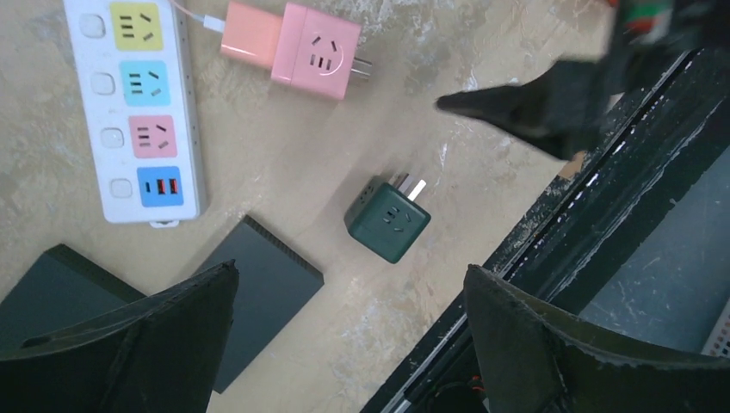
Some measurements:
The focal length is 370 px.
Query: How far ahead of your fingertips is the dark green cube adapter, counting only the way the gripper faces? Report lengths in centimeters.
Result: 12.9
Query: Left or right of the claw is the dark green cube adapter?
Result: right
